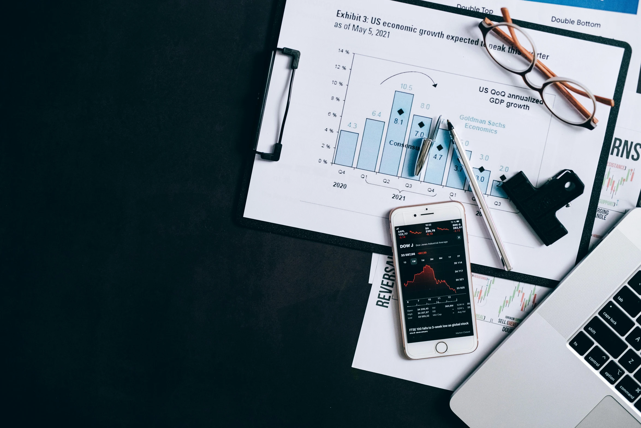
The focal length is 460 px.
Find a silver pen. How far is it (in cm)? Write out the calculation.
Location: (479, 198)
Endpoints: (447, 121), (509, 270)
Span in the image = √((509 - 447)² + (270 - 121)²) = 161 px
Physical span ≈ 14.1 cm
Depth = focal length × physical span / span in the image = 460 × 14.1 / 161 = 40.3 cm
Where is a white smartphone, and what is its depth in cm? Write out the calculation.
Location: (433, 279)
Endpoints: (425, 204), (441, 355)
Span in the image = √((441 - 425)² + (355 - 204)²) = 152 px
Physical span ≈ 13.6 cm
Depth = focal length × physical span / span in the image = 460 × 13.6 / 152 = 41.2 cm
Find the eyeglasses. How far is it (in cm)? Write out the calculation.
Location: (529, 60)
Endpoints: (481, 21), (595, 124)
Span in the image = √((595 - 481)² + (124 - 21)²) = 154 px
Physical span ≈ 13.4 cm
Depth = focal length × physical span / span in the image = 460 × 13.4 / 154 = 40.0 cm
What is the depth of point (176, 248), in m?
0.43
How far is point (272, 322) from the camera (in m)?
0.42
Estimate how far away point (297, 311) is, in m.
0.42
